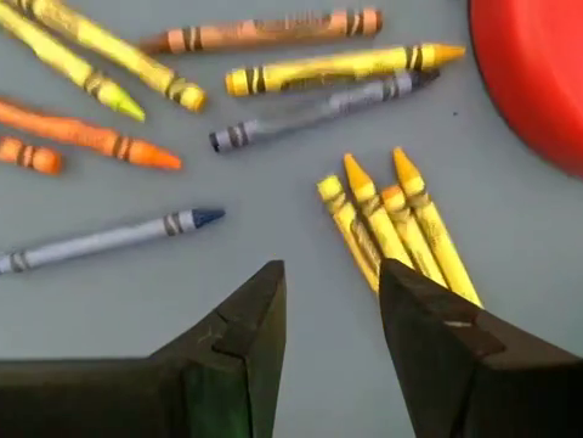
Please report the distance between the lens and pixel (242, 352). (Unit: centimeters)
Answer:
approximately 6.2 cm
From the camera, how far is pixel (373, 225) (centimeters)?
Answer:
approximately 15.4 cm
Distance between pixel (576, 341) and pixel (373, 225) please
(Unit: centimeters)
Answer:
approximately 10.6 cm
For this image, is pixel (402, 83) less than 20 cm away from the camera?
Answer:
yes
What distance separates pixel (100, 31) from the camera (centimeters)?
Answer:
approximately 14.2 cm
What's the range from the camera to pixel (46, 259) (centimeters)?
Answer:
approximately 15.3 cm
